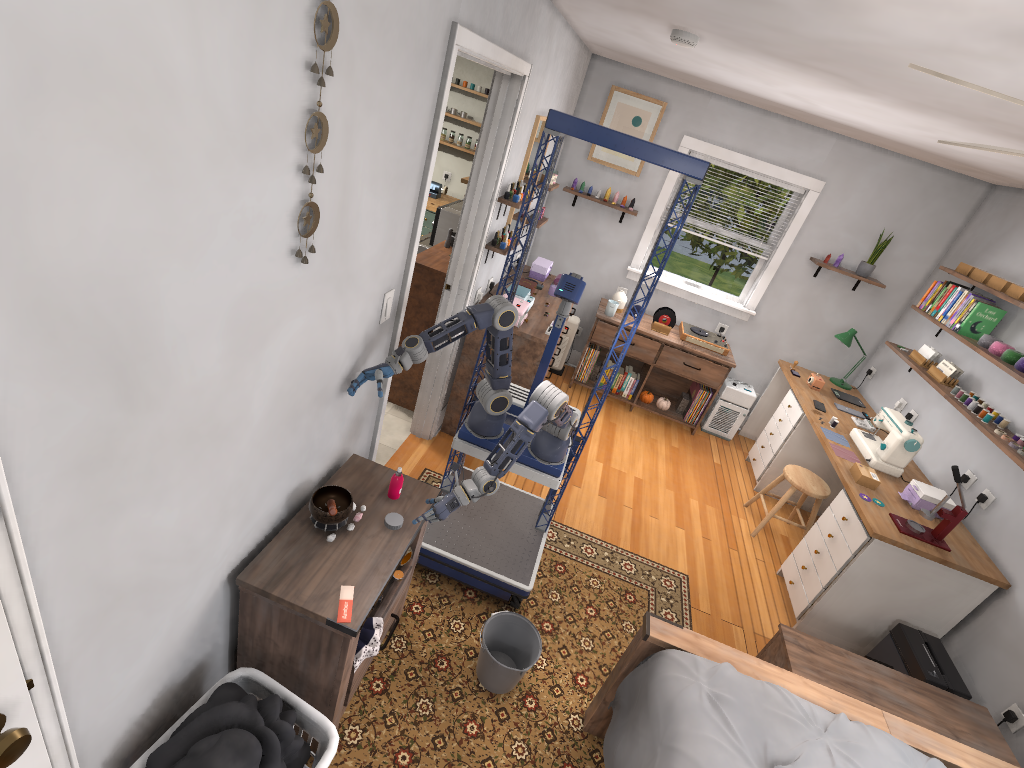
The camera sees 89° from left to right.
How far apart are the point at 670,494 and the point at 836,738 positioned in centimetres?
200.5

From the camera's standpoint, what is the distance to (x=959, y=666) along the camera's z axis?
95.69 inches

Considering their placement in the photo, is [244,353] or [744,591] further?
[744,591]

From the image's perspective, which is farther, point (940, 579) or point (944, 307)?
point (944, 307)

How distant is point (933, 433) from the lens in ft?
10.333

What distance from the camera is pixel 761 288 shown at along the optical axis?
13.363ft

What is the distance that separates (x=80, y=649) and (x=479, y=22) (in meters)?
1.861

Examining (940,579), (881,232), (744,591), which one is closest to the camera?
(940,579)

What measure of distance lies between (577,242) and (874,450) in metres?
2.549

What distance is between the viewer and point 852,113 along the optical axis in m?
2.536

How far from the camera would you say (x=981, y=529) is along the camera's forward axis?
2.589m

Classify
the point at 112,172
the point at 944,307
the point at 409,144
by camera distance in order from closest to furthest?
the point at 112,172 < the point at 409,144 < the point at 944,307

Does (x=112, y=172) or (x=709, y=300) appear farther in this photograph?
(x=709, y=300)

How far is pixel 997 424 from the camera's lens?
2.657 metres

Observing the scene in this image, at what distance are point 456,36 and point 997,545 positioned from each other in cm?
319.4

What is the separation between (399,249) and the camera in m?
1.665

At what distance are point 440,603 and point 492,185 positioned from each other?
1944 mm

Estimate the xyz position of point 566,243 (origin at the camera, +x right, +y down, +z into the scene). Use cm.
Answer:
(45.3, -116.9, 431.1)

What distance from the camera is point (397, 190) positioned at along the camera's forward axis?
1489mm

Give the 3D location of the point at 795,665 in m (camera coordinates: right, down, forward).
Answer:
(1.106, 1.098, 2.021)

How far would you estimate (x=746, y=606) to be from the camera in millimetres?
2808

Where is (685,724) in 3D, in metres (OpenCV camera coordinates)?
(0.478, 0.939, 1.429)

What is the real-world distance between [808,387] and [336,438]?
347.4 centimetres
